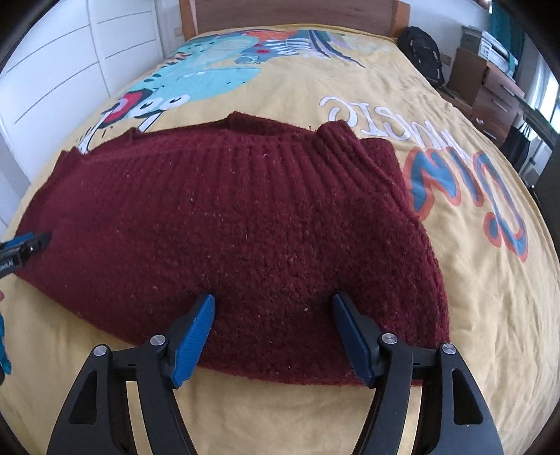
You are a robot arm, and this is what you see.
Q1. What's the depth of the point at (138, 116) in this frame?
A1. Estimated at 31.1 cm.

Q2. Identify whichever of the point at (359, 408) and the point at (359, 112) lies farther from the camera.
A2. It would be the point at (359, 112).

Q3. I want the one farther from the camera, the point at (221, 260) or the point at (418, 193).
A3. The point at (418, 193), it's more distant.

Q4. Based on this photo, what's the distance between the point at (359, 408) and the point at (359, 112)?
A4. It comes to 35.6 cm.

Q5. Give the 3D distance separating the point at (221, 260) and the point at (418, 193).
A5. Around 19.2 cm, point to point.

